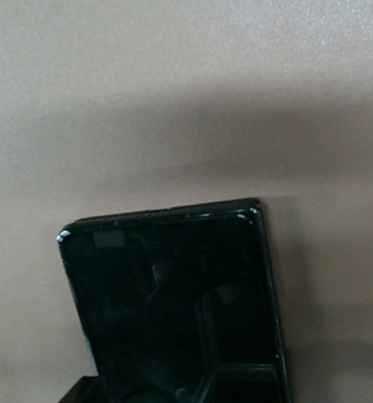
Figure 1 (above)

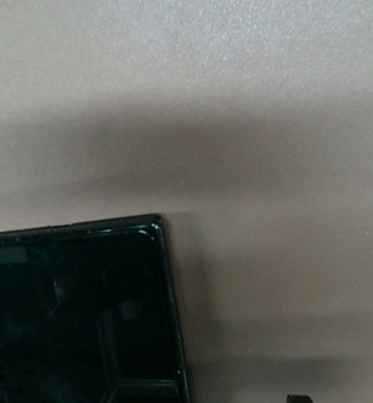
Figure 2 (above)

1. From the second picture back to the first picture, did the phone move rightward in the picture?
yes
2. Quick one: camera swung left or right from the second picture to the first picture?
left
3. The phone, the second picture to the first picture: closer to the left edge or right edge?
right edge
